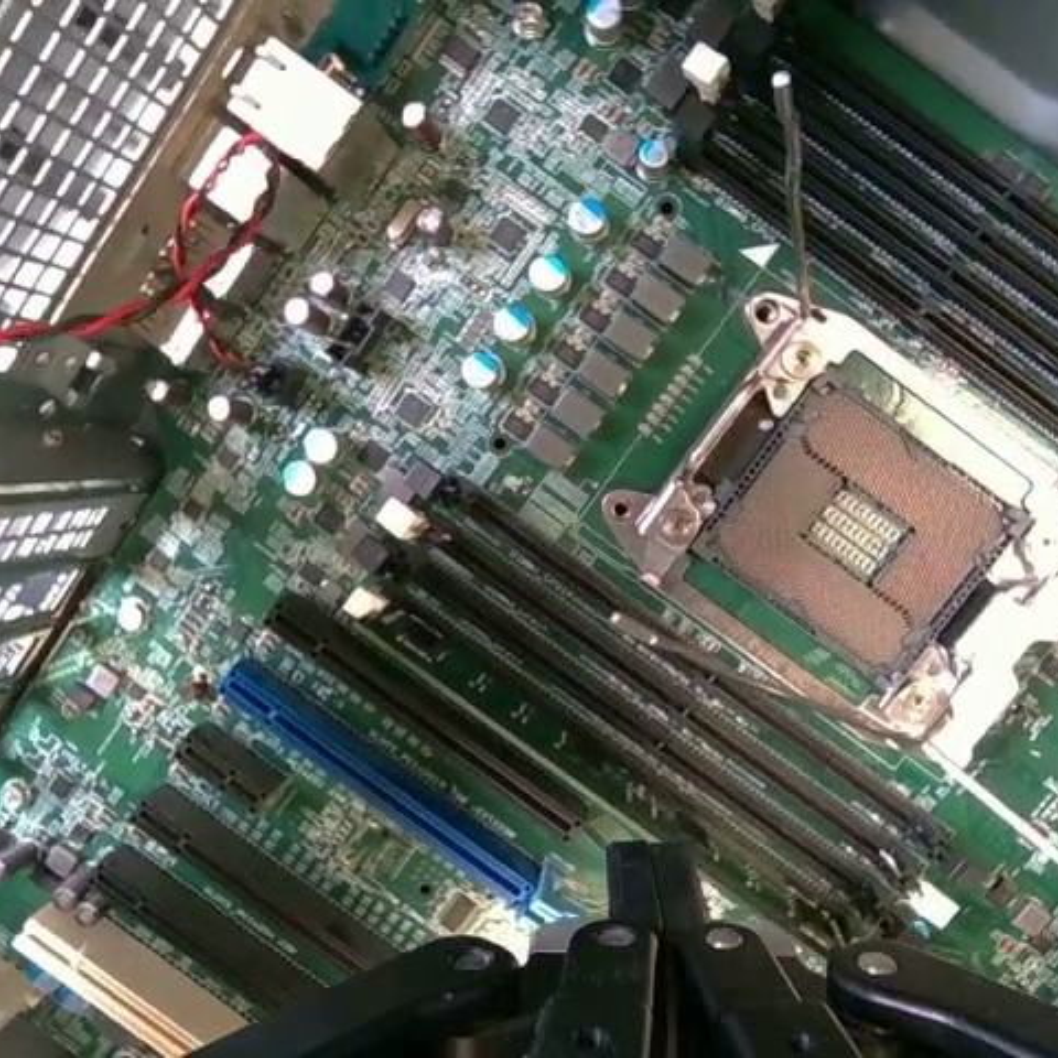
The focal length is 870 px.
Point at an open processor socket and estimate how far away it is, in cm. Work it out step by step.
Pixel: (867, 519)
Endpoints: (717, 419), (1027, 649)
Apparent size = sqrt((1027 - 717)^2 + (649 - 419)^2) = 386 px
Real size: about 8.6 cm
Distance = focal length * real size / apparent size = 870 * 8.6 / 386 = 19.4 cm
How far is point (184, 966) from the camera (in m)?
0.225
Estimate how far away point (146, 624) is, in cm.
21.7
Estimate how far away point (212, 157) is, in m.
0.177
